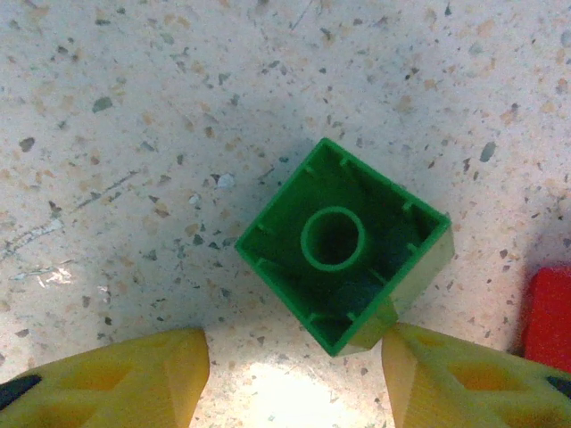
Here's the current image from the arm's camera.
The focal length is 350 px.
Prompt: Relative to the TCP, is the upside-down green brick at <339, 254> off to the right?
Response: Yes

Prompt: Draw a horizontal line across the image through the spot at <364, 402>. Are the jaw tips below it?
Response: No

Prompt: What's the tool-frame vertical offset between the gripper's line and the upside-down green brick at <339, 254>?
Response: Up by 2.4 centimeters

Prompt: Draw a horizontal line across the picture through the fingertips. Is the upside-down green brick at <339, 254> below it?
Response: No

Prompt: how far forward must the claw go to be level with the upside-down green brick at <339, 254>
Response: About 0.6 centimeters

